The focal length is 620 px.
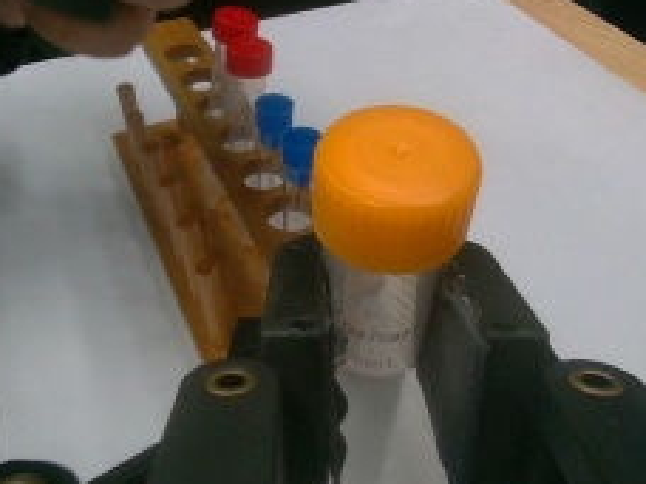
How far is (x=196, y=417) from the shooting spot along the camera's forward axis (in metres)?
0.062

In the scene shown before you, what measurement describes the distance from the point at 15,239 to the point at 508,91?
14.77 inches

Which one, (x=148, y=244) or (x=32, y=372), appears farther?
(x=148, y=244)

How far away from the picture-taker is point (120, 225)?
381 mm

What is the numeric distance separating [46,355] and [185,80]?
0.166 m

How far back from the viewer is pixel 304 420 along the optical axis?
0.245 feet

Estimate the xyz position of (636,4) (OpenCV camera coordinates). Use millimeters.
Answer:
(758, -576, 1500)

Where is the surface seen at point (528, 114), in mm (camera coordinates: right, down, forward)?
(156, -97, 470)

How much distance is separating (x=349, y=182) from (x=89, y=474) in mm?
257

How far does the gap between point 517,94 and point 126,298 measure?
338 millimetres

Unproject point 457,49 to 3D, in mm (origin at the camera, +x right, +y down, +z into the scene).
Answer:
(117, -168, 541)

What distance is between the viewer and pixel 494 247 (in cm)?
37.1

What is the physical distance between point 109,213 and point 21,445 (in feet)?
0.514

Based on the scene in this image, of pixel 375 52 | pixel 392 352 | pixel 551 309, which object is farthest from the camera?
pixel 375 52

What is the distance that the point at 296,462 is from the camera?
0.077 m

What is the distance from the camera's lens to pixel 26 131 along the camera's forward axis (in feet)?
1.471

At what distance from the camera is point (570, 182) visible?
1.363 ft

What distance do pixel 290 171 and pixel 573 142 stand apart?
0.924 ft

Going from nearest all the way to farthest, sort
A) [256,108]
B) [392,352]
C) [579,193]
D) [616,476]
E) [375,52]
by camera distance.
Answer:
[616,476]
[392,352]
[256,108]
[579,193]
[375,52]

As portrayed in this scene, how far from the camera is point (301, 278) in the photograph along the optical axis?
8.0 centimetres

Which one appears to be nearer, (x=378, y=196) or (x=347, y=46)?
(x=378, y=196)

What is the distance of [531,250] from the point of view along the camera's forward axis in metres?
0.370

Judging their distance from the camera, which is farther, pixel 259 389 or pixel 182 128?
pixel 182 128
